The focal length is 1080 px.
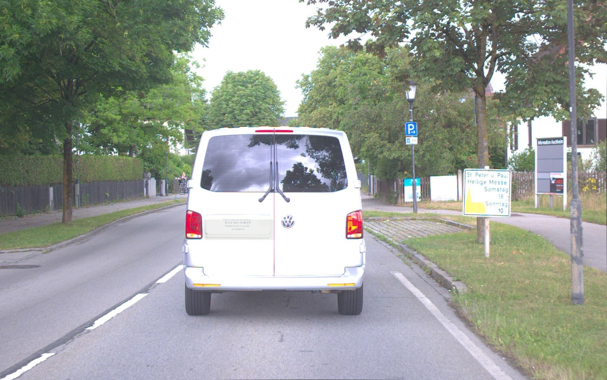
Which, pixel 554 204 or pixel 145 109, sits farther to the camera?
pixel 145 109

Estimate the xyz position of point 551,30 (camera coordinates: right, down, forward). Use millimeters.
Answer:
(4078, -2511, 17678)

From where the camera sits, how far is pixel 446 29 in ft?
61.2

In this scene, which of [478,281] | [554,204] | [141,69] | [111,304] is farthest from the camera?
[554,204]

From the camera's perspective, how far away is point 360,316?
425 inches

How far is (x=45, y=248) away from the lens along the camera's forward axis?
75.0ft

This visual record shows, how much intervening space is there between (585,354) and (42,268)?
12.5 metres

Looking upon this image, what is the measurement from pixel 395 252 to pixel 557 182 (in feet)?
48.7

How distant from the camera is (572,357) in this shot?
27.4ft

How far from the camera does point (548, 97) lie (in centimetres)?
1797

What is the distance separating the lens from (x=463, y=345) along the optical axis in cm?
961

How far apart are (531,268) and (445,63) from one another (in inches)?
223

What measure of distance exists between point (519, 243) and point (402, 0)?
5252 millimetres

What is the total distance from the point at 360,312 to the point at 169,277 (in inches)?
216

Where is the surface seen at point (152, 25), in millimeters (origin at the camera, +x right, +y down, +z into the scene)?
(-3138, -3364, 22880)

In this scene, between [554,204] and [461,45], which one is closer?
[461,45]

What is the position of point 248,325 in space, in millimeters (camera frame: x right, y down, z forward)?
(-522, 1364, 10722)

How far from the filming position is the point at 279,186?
410 inches

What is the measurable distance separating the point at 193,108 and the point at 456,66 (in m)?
42.2

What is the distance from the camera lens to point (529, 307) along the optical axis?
11.6 metres

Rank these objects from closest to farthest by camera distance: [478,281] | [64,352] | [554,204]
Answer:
1. [64,352]
2. [478,281]
3. [554,204]

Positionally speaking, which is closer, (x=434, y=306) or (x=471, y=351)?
(x=471, y=351)

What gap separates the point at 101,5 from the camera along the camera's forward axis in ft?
69.3
